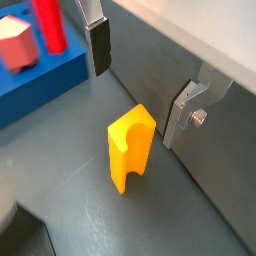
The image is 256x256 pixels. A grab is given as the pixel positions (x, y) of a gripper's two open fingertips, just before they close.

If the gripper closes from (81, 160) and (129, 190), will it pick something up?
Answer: No

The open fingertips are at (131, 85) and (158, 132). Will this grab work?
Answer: No

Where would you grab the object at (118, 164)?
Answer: [[112, 122], [138, 183]]

